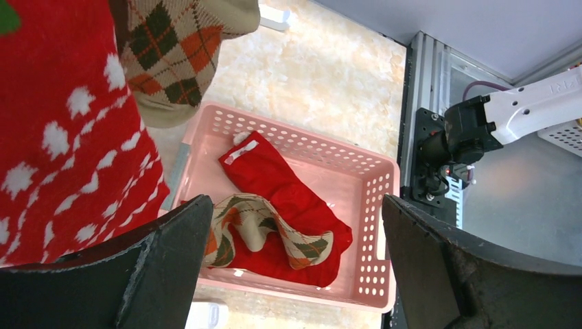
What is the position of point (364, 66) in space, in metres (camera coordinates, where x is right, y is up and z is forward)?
(0.139, 0.198, 0.597)

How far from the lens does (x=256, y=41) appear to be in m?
0.53

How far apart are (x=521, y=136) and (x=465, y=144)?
6.9 centimetres

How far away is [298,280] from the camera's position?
413 millimetres

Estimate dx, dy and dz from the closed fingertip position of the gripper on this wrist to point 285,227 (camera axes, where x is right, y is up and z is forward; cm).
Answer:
(-1.2, -5.6, 20.7)

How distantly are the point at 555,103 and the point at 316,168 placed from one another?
1.057 ft

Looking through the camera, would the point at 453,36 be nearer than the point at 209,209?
No

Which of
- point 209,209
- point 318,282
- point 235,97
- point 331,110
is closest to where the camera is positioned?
point 209,209

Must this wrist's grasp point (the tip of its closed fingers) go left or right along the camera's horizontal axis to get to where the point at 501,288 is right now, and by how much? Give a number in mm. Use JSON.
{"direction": "right", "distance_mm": 44}

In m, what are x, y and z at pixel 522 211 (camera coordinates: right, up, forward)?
(0.465, -0.096, 0.602)

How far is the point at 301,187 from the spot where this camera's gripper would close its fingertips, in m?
0.30

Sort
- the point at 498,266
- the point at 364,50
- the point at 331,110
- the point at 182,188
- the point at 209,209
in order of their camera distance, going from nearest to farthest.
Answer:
1. the point at 498,266
2. the point at 209,209
3. the point at 182,188
4. the point at 331,110
5. the point at 364,50

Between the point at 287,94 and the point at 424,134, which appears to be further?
the point at 424,134

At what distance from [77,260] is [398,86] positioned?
0.63 m

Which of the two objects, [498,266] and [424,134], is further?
[424,134]

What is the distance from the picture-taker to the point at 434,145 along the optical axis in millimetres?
520

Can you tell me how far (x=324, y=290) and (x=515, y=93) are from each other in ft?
1.25

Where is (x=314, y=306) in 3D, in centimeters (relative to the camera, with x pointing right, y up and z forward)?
(2.6, -19.9, 41.5)

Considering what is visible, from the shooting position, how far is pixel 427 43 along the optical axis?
2.243 ft

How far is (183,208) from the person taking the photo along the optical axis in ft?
0.40

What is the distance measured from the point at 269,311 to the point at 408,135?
0.40 metres

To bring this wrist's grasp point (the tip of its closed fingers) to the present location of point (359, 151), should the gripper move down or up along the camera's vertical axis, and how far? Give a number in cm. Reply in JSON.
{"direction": "up", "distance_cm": 3.9}

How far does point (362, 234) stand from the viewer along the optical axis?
0.46 meters

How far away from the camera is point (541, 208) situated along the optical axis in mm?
623

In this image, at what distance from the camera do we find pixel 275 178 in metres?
0.44

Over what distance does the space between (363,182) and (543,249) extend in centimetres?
41.9

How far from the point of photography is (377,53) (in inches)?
24.54
